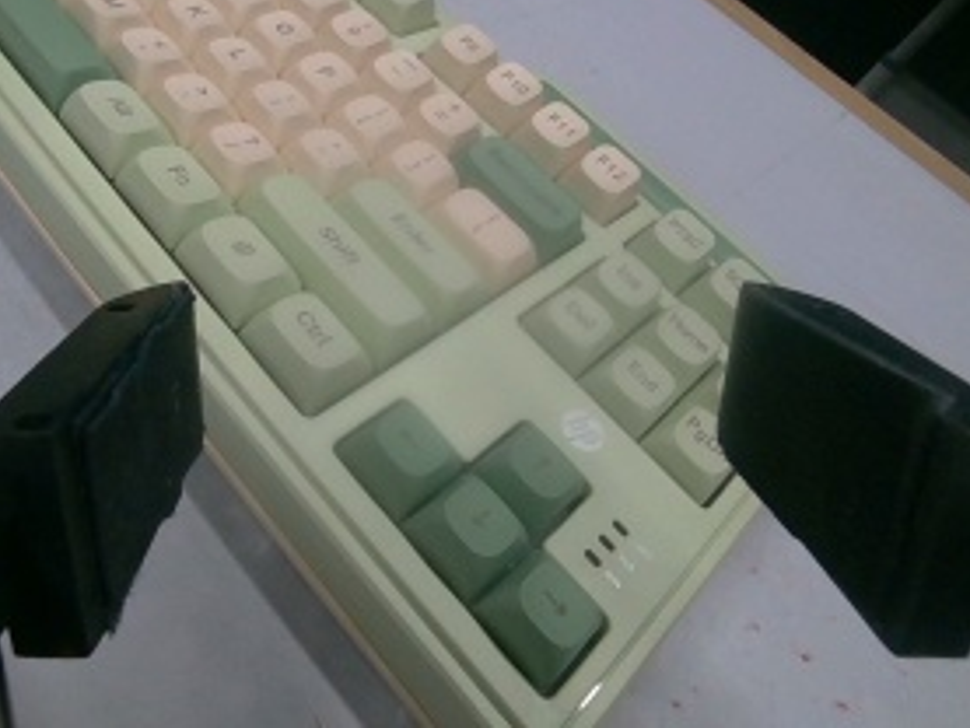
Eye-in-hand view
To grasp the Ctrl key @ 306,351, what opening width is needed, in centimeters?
1.6 cm.
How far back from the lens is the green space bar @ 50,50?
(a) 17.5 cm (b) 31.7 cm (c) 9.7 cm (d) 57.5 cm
a
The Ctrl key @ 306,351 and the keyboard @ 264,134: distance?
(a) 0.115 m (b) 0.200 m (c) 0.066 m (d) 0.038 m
c
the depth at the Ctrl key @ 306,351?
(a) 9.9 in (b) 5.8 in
b
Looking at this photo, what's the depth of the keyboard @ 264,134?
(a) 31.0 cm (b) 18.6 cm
b
